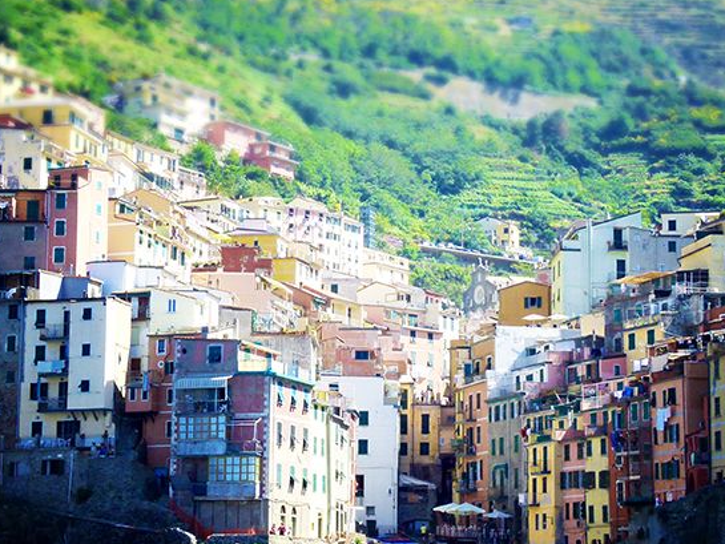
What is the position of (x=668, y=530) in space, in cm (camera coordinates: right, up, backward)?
(1157, -976, -7367)

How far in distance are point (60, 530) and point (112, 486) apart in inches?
109

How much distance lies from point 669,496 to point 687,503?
6463mm

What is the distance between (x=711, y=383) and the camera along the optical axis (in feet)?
261

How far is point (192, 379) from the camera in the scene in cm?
7978

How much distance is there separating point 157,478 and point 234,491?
142 inches

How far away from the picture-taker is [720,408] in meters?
78.1

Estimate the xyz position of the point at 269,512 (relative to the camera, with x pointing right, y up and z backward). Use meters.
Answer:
(-3.73, -9.64, -78.12)

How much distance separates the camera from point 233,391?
7914 centimetres

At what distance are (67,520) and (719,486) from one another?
2613cm

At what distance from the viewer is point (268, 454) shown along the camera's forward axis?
78.8 m

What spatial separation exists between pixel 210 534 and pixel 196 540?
0.73 metres

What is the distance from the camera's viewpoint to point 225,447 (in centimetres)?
7864

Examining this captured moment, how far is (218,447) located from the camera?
3094 inches

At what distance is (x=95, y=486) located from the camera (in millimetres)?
79974

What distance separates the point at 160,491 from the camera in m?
79.3

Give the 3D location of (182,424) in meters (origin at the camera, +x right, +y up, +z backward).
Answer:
(-7.33, -6.24, -79.59)
